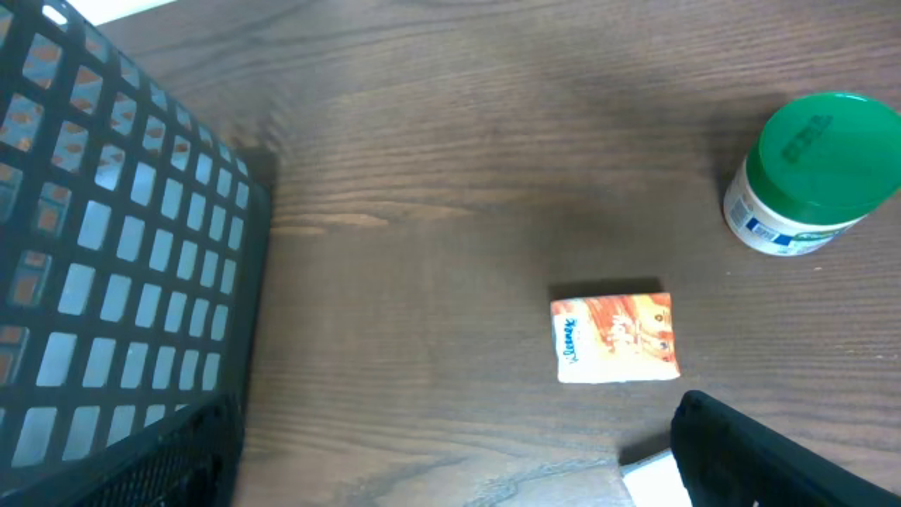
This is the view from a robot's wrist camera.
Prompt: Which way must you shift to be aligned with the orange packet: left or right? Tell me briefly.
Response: The orange packet lies to the gripper's right.

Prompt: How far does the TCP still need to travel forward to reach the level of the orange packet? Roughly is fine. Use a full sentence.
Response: Counting only the direction the gripper points, the orange packet is ahead of the jaw tips by 16 cm.

